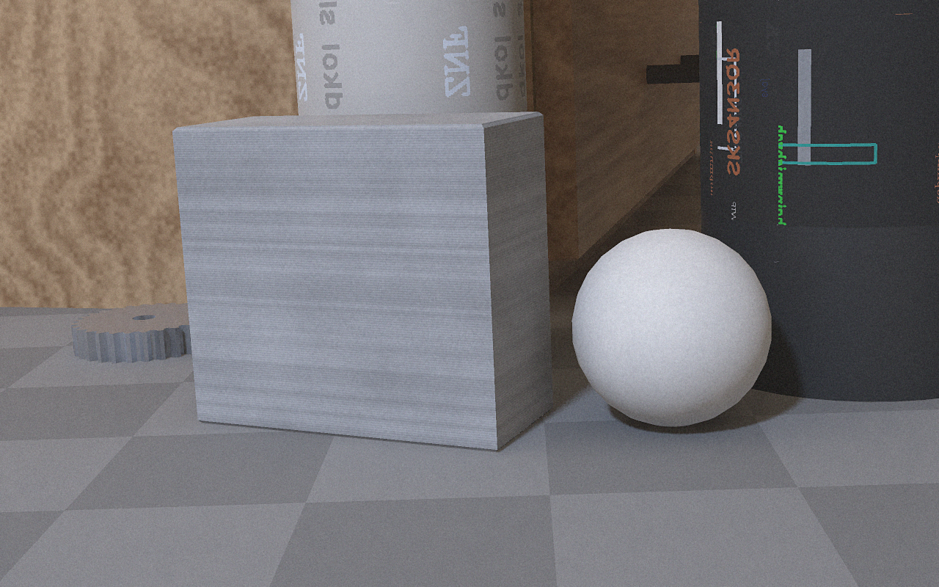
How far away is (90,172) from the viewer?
1.437ft

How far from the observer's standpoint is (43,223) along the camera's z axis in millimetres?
447

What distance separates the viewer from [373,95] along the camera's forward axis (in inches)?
12.69

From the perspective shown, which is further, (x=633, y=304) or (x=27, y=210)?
(x=27, y=210)

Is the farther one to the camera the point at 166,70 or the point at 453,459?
the point at 166,70

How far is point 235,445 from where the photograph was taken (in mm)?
291

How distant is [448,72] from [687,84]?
1.341ft

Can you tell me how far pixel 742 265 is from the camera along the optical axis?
0.28 metres

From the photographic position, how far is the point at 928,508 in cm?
23.6

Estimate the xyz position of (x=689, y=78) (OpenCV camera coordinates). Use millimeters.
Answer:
(92, -89, 554)

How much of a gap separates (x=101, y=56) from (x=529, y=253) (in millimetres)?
203

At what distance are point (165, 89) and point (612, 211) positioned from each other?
0.16 m

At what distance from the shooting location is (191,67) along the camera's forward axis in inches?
16.57

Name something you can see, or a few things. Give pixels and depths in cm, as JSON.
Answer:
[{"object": "ball", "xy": [671, 327], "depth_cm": 26.8}, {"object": "box", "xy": [369, 274], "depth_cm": 28.2}]

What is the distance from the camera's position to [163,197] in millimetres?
433

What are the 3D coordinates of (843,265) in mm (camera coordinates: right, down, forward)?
(83, -6, 297)

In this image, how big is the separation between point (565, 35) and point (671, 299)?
159 mm

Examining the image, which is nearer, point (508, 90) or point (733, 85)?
point (733, 85)
